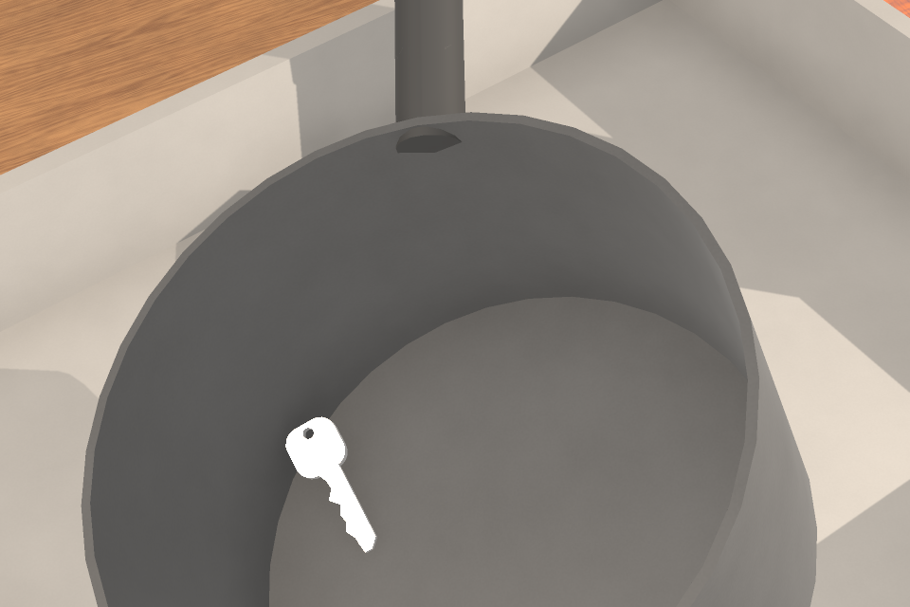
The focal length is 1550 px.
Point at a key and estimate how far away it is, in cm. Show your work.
Position in the image: (327, 466)
Edge pixels: (304, 424), (368, 551)
Size in pixels = √((368 - 304)² + (551 - 424)²) = 142 px
Real size ≈ 5.1 cm
Distance = focal length · real size / size in pixels = 1550 · 5.1 / 142 = 55.7 cm
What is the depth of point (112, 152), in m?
0.647
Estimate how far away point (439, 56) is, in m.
0.481
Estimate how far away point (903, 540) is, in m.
0.588
